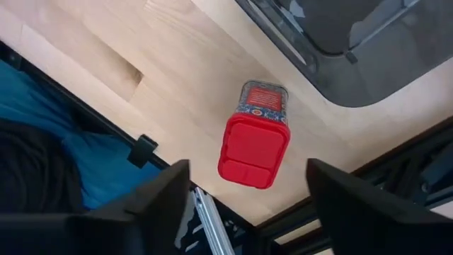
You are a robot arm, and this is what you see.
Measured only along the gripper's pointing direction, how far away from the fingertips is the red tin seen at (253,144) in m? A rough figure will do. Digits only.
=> 0.06
